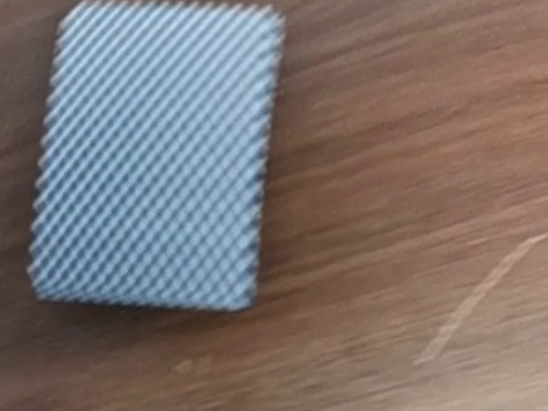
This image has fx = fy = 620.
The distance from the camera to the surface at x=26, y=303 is 18 cm.
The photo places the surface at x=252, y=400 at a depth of 18 cm.
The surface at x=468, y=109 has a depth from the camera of 19 cm.
